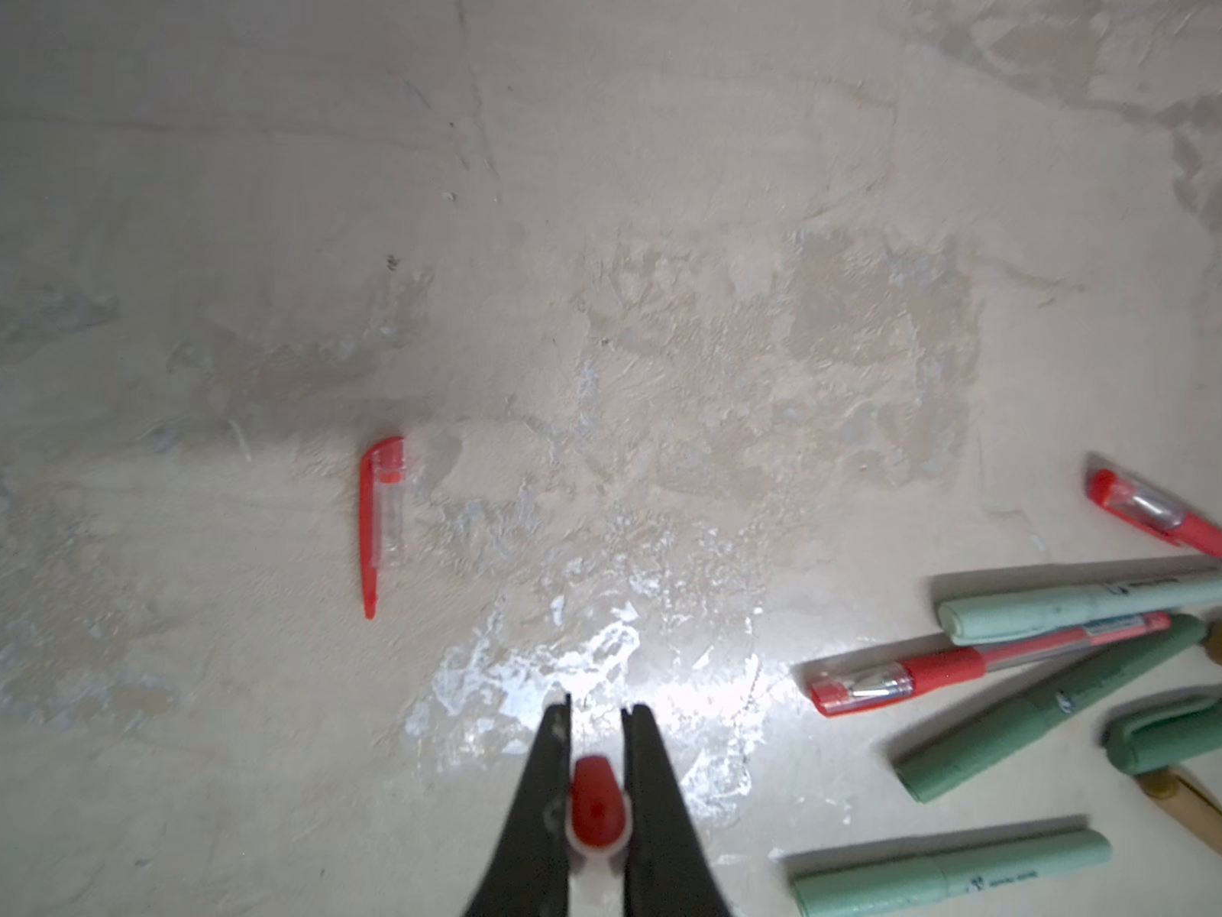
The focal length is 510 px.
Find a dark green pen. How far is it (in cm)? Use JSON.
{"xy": [1019, 720], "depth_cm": 19.1}
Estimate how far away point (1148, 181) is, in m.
0.187
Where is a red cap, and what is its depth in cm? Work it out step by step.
Position in the image: (596, 804)
Endpoints: (599, 756), (599, 847)
Size in pixels = 847 − 756 = 91 px
Real size ≈ 1.3 cm
Depth = focal length × real size ÷ size in pixels = 510 × 1.3 ÷ 91 = 7.3 cm
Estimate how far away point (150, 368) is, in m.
0.143
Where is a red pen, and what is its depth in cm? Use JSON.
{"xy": [892, 682], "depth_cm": 18.3}
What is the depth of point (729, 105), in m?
0.160
